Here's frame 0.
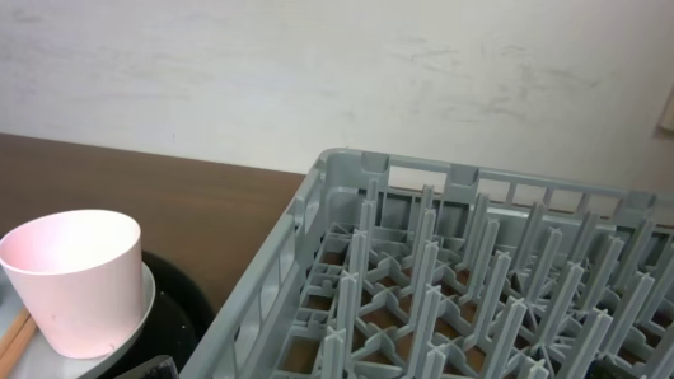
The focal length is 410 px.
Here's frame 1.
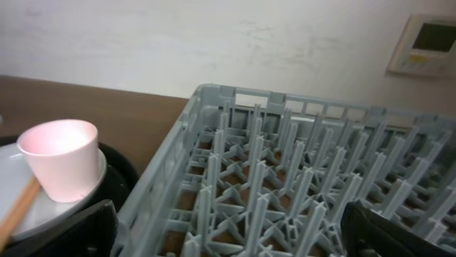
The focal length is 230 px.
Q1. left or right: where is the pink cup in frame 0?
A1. left

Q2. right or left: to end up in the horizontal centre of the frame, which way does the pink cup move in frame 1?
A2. right

